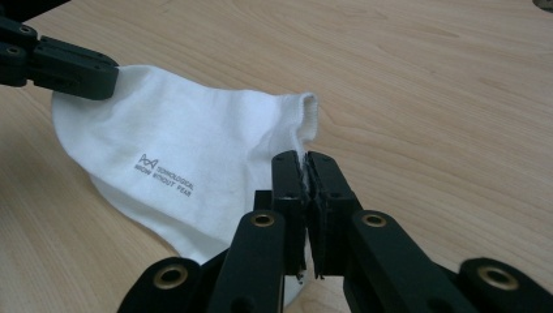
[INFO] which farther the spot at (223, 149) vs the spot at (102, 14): The spot at (102, 14)
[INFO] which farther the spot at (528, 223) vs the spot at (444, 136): The spot at (444, 136)
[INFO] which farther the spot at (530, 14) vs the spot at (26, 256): The spot at (530, 14)
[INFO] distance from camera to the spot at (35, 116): 0.259 metres
